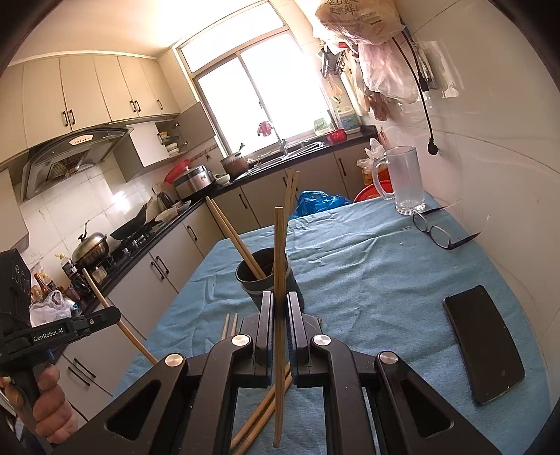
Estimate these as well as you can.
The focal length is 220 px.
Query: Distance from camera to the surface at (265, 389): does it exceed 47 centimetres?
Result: No
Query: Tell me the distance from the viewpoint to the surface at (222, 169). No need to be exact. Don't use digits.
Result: Two hundred eight centimetres
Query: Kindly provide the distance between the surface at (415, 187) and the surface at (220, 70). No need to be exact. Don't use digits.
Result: Two hundred twenty-four centimetres
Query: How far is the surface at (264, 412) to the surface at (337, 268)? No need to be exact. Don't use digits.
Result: Twenty-eight centimetres
